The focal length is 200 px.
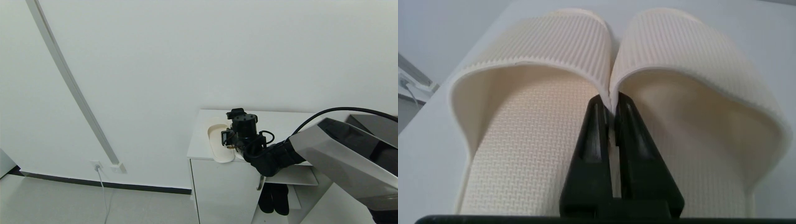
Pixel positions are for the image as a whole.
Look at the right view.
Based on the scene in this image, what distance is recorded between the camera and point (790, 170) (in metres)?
0.13

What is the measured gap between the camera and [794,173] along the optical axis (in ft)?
0.43

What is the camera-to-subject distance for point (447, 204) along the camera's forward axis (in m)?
0.12

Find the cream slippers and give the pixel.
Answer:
(536, 81)

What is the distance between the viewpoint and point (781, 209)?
0.12 meters
